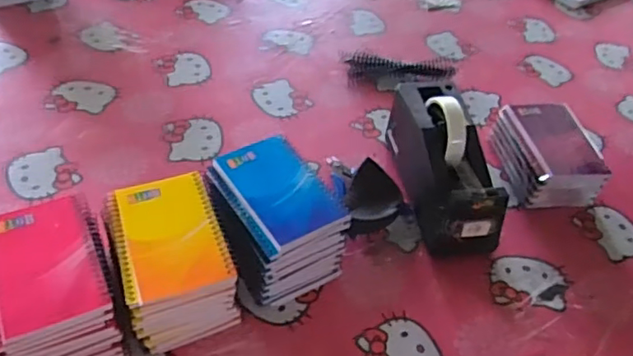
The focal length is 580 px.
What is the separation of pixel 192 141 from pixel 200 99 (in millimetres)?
86

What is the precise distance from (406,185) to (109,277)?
1.157 feet

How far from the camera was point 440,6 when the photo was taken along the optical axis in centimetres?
102.5

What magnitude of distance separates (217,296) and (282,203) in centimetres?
10.8

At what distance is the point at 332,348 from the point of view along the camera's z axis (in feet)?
1.803

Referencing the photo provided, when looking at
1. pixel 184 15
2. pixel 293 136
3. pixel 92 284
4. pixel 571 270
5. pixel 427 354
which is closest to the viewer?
pixel 92 284

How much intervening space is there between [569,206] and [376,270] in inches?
10.49

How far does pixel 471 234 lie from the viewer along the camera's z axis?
0.602 m

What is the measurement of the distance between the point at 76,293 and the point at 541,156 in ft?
1.692

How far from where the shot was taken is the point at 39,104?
2.456 feet

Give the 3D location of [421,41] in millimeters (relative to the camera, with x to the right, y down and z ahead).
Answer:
(170, -222, 939)

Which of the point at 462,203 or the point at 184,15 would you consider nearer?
the point at 462,203

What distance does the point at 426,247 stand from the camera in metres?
0.636

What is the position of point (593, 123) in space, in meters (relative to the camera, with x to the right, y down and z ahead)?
(0.392, -0.077, 0.815)

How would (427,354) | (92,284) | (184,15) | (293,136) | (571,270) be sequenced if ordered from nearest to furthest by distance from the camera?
(92,284)
(427,354)
(571,270)
(293,136)
(184,15)

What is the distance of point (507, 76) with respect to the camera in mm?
905

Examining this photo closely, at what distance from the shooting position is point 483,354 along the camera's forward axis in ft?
1.812

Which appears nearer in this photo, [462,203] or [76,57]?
[462,203]

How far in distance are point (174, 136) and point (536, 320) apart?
0.473m

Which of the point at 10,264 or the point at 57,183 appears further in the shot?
the point at 57,183

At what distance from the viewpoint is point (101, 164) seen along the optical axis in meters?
0.684

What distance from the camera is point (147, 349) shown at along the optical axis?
0.519 meters

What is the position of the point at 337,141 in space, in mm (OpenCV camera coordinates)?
(27, -47, 750)
